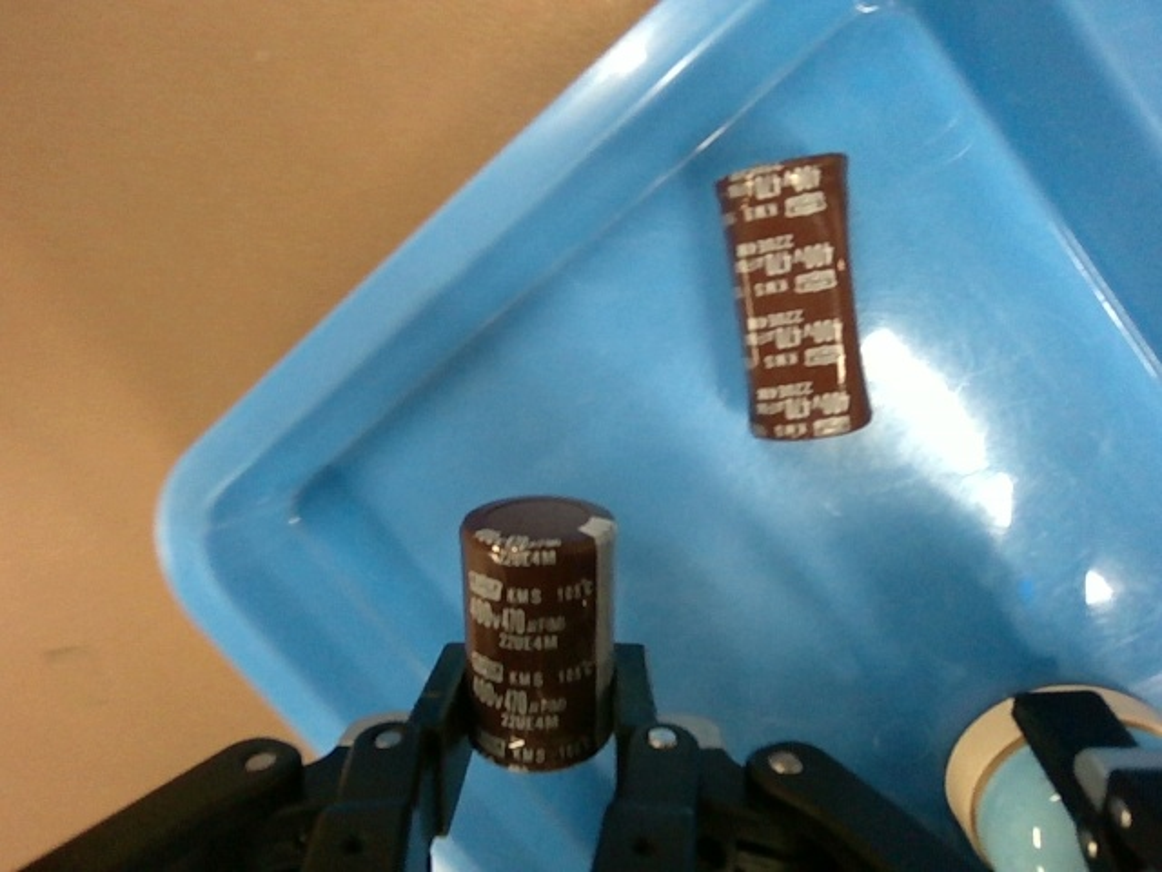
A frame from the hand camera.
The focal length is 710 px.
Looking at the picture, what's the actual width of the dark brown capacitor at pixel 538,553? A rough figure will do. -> about 3 cm
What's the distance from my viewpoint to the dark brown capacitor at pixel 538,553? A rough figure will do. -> about 12 cm
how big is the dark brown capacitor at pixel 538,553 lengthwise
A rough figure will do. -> about 5 cm
